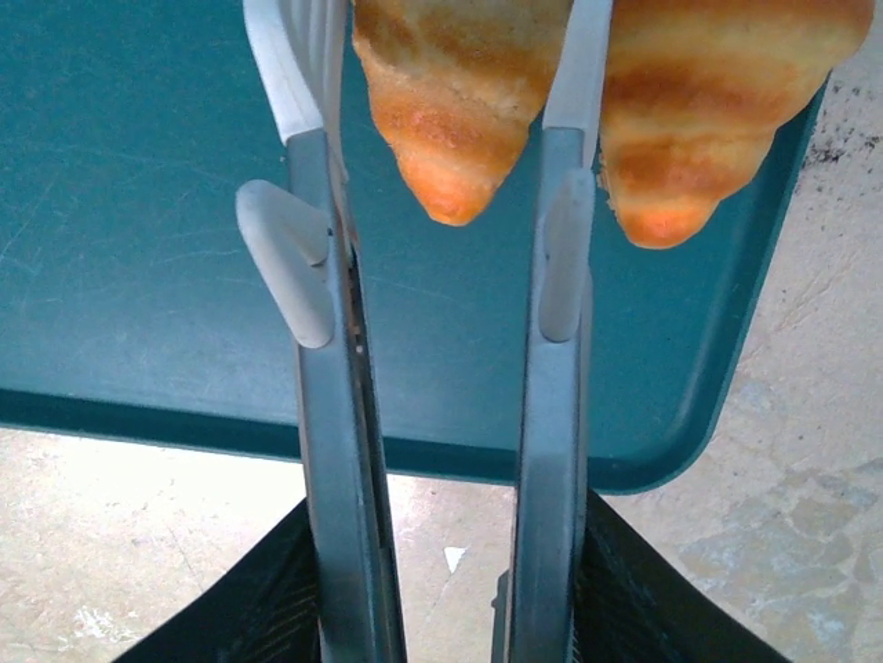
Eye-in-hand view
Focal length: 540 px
### In a vertically flipped version of this photo, is the ridged croissant at <707, 75> on the right or left?
[a] right [b] left
a

### Suppose the ridged croissant at <707, 75> gets flicked horizontally so it crosses the whole picture before leaving. Does it go left or right?
[a] left [b] right
a

### Does a rightward nudge carry the teal tray at <142, 330> toward the centre or away from the centre of the image?
[a] toward the centre [b] away from the centre
a

### From which side should air be blown at the teal tray at <142, 330> to move it away from the photo's middle, left or right?
[a] right [b] left
a

